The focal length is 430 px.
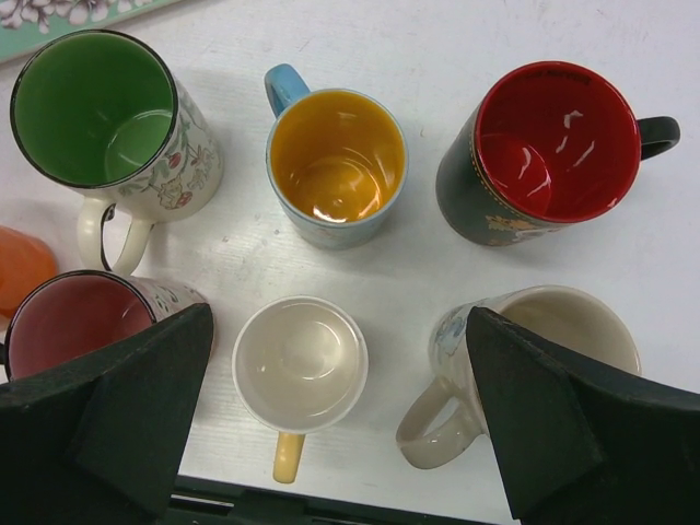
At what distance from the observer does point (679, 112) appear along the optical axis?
0.382 meters

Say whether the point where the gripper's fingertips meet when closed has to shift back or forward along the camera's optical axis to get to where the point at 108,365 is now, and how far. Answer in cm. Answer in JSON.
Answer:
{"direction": "back", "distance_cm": 6.1}

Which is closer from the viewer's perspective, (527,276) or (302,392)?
(302,392)

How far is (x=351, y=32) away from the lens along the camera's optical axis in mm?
383

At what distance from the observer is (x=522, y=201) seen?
0.356 metres

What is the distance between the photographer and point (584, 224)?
1.208ft

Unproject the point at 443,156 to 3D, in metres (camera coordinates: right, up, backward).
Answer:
(0.080, 0.087, -0.360)

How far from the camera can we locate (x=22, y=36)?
37.1cm

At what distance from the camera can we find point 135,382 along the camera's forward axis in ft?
0.306

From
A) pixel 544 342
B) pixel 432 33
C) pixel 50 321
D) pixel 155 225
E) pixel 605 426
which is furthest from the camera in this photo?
pixel 432 33

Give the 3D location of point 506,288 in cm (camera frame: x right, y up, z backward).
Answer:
(13.4, -2.3, -36.1)

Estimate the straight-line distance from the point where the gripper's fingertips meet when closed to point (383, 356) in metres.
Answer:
0.216

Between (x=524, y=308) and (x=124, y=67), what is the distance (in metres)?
0.302

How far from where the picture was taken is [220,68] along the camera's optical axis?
376 millimetres

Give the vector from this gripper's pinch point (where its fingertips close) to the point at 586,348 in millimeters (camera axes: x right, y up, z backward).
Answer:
(143, -33, -102)

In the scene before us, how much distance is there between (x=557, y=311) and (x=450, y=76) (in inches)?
9.33

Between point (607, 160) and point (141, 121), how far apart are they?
13.67 inches

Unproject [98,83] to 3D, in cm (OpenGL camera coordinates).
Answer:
(-17.3, 12.3, -29.6)

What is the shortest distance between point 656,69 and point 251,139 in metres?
0.370

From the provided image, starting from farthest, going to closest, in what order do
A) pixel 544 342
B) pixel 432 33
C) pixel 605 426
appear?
1. pixel 432 33
2. pixel 544 342
3. pixel 605 426

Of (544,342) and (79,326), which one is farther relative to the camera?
(79,326)

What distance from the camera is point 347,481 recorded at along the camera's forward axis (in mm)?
343

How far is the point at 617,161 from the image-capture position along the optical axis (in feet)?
0.899

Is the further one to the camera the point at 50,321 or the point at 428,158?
the point at 428,158

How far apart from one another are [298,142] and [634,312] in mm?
311

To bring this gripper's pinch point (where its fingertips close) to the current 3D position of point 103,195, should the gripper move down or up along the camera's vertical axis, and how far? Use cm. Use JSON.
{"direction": "up", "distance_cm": 5.9}

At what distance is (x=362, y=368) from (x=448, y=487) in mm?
163
